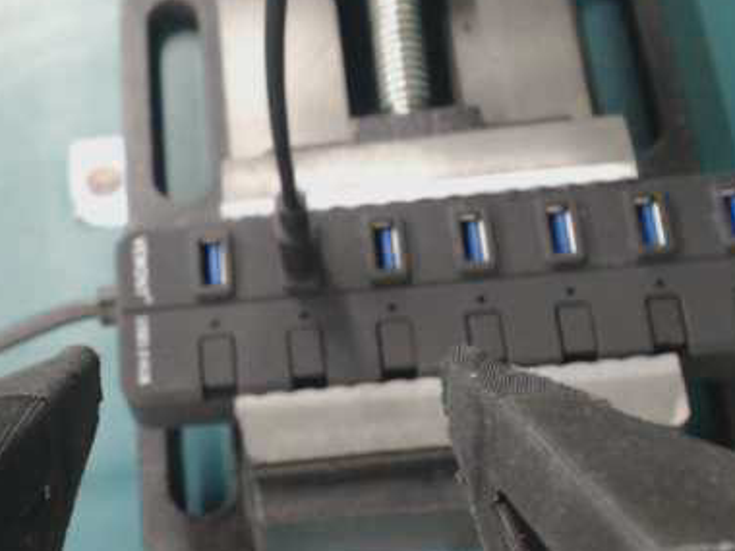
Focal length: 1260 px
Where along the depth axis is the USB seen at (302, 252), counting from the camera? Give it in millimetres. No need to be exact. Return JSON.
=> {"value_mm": 290}
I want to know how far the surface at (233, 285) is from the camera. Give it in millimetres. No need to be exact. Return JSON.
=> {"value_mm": 293}
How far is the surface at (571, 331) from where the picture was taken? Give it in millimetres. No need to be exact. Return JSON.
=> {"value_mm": 293}
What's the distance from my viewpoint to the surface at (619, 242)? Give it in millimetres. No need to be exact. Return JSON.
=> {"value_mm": 302}
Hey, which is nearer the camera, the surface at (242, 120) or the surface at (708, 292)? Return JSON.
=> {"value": "surface at (708, 292)"}
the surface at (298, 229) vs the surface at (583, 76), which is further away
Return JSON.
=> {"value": "surface at (583, 76)"}
